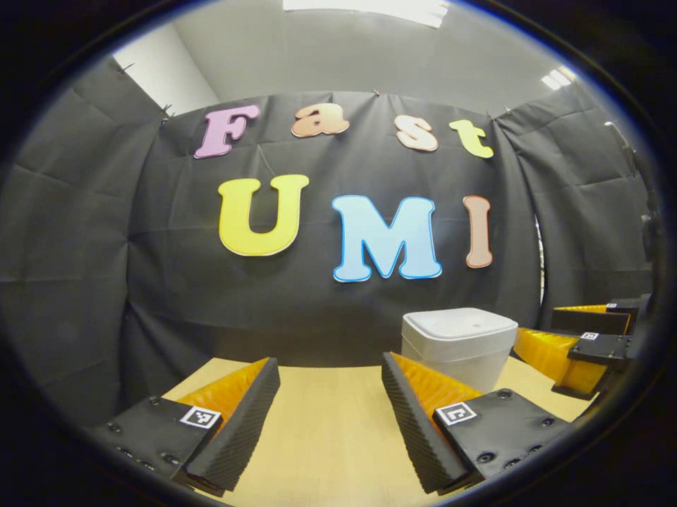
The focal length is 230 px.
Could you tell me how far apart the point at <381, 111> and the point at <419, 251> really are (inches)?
It's about 29.3 inches.
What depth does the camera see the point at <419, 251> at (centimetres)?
79.8 centimetres from the camera.
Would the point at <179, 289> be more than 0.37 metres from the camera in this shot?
yes
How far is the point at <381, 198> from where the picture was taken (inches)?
Its depth is about 31.9 inches.
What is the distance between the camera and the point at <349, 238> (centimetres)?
Depth: 78.0 centimetres.
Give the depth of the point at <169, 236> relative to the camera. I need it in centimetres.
Its depth is about 70.2 centimetres.
